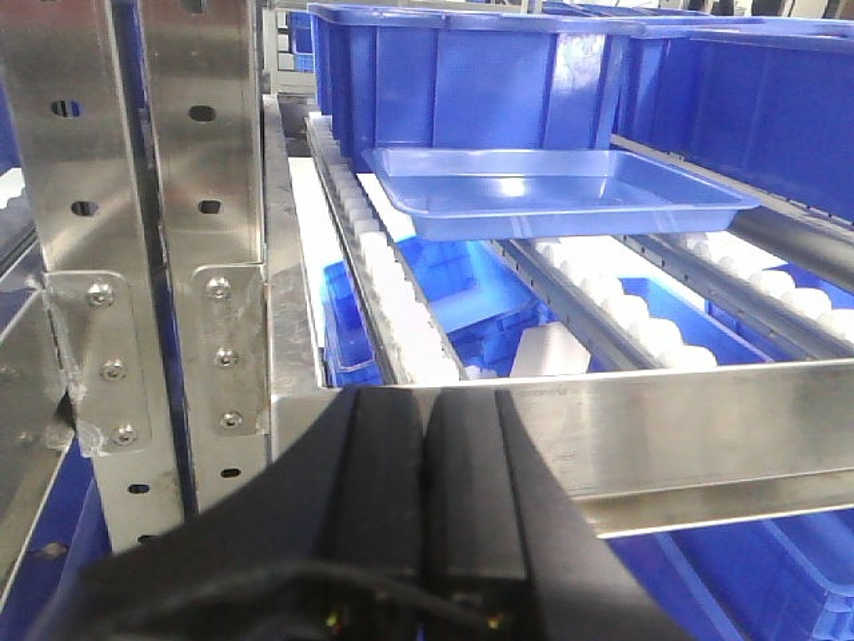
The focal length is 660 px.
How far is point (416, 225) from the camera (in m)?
0.488
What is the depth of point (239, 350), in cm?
37.3
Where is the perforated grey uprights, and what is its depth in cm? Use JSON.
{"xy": [114, 247], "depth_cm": 32.3}
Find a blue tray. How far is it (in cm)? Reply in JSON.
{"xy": [554, 194], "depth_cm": 65.6}
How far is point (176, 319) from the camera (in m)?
0.358
